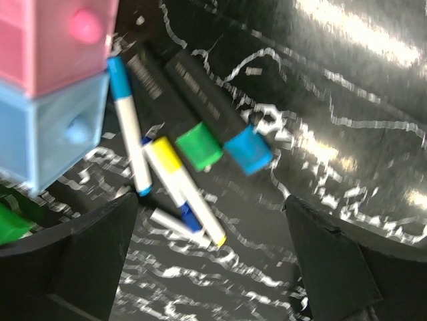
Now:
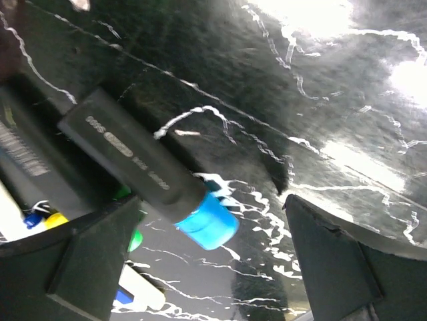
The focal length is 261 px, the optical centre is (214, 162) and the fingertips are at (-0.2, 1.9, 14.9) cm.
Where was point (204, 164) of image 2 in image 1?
[265, 96]
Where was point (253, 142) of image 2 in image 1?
[300, 79]
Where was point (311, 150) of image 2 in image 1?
[346, 85]
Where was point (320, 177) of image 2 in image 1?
[356, 111]
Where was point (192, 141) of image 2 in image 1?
[257, 77]
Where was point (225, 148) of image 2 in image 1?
[279, 84]
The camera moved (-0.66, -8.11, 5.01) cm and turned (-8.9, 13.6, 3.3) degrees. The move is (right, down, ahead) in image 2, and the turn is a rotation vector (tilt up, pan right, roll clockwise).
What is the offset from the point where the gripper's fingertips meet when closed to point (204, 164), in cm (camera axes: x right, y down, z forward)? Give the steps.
Same point in image 1: (265, 96)
Lens distortion: small
Corrected for the turn = (265, 96) rotated by (8.9, -13.6, -3.3) degrees = (198, 51)
Shift in y = 51 - 164 = -113 px
Pixels from centre = 51 - 162 = -111 px
Depth = (focal length · move down - pixels from centre · move ahead) / shift = (261 · (-8.11) - (-111) · 5.01) / (-113) = (-2116.71 - (-556.11)) / (-113) = -1560.6 / (-113) = 13.8 cm
Right of the camera = (x - centre x) · depth / focal length = (204 - 214) · 13.8 / 261 = -0.5 cm
Down from the camera = (y - centre y) · depth / focal length = (164 - 162) · 13.8 / 261 = 0.1 cm
From the fingertips = (right, down, depth) - fingertips = (-0.5, 0.1, 13.8) - (-0.2, 1.9, 14.9) = (-0.3, -1.8, -1.1) cm
Between the fingers? no
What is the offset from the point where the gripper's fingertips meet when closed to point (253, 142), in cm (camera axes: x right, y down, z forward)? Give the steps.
Same point in image 1: (300, 79)
Lens distortion: small
Corrected for the turn = (300, 79) rotated by (8.9, -13.6, -3.3) degrees = (232, 34)
Shift in y = 34 - 142 = -108 px
Pixels from centre = 34 - 162 = -128 px
Depth = (focal length · move down - pixels from centre · move ahead) / shift = (261 · (-8.11) - (-128) · 5.01) / (-108) = (-2116.71 - (-641.28)) / (-108) = -1475.43 / (-108) = 13.7 cm
Right of the camera = (x - centre x) · depth / focal length = (253 - 214) · 13.7 / 261 = 2.0 cm
Down from the camera = (y - centre y) · depth / focal length = (142 - 162) · 13.7 / 261 = -1.0 cm
From the fingertips = (right, down, depth) - fingertips = (2.0, -1.0, 13.7) - (-0.2, 1.9, 14.9) = (2.2, -2.9, -1.2) cm
Between the fingers? no
